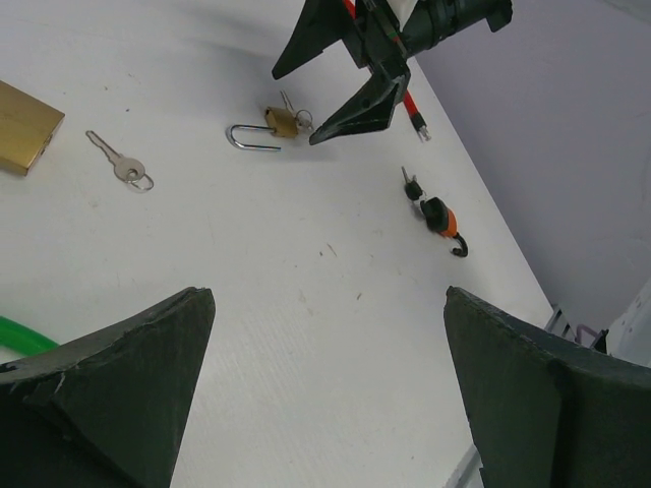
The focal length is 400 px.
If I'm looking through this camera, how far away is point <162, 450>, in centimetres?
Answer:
About 10.8 cm
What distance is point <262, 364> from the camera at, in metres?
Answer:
About 0.276 m
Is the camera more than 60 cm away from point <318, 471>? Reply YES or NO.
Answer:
NO
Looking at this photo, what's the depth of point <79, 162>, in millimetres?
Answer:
About 248 mm
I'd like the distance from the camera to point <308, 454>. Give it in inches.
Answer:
About 10.7 in
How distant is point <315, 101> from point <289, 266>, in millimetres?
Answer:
About 233 mm
